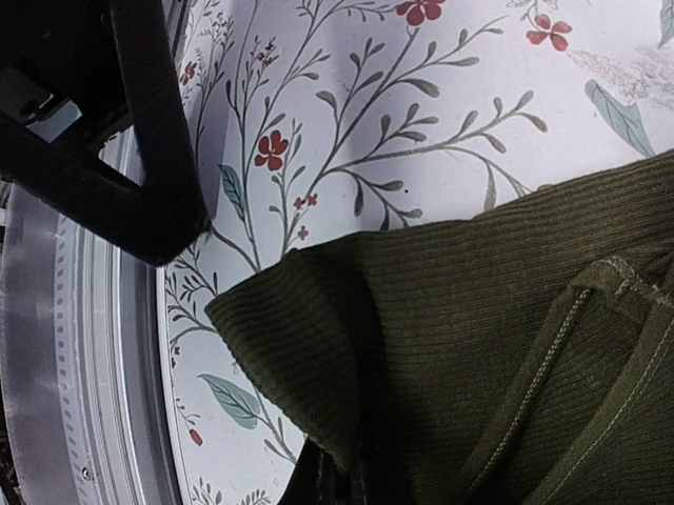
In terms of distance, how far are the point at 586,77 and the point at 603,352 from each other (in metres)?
0.07

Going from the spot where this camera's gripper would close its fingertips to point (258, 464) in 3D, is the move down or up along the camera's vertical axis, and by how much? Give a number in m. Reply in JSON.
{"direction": "down", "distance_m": 0.026}

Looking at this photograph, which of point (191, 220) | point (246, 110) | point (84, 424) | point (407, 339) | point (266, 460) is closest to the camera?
point (191, 220)

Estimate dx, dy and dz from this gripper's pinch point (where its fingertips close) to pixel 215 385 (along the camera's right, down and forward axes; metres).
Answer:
(-0.049, 0.000, 0.033)

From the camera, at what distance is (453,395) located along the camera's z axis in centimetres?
8.0

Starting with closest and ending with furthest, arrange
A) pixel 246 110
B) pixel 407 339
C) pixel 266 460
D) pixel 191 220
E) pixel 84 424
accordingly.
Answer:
pixel 191 220
pixel 407 339
pixel 266 460
pixel 246 110
pixel 84 424

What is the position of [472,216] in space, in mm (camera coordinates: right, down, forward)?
(35, -9, 90)

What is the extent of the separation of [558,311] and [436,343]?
31 millimetres

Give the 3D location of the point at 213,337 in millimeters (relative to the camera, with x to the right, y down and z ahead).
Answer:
(-48, 34, 130)

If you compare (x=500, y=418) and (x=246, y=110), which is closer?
(x=500, y=418)

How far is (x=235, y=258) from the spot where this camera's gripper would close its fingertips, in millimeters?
72

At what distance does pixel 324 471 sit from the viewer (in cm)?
7.0

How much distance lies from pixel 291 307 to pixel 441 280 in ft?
0.12

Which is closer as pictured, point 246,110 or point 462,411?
point 462,411

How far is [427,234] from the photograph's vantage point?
8.9cm

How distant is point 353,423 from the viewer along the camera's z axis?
79 mm

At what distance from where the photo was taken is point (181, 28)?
18.6 centimetres

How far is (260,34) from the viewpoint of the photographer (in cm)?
14.3

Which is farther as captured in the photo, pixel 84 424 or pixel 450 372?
pixel 84 424

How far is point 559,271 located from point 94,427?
261 mm

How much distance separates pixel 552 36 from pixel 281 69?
0.10m

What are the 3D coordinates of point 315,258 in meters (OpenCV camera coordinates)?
(-0.006, 0.002, 0.093)

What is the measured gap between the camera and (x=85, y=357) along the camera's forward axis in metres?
0.19

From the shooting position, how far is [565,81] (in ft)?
0.26

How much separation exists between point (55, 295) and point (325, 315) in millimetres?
267

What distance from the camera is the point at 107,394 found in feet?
0.56

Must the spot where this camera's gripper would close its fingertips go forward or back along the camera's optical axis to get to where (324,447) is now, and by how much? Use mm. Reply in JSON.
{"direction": "back", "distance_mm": 19}
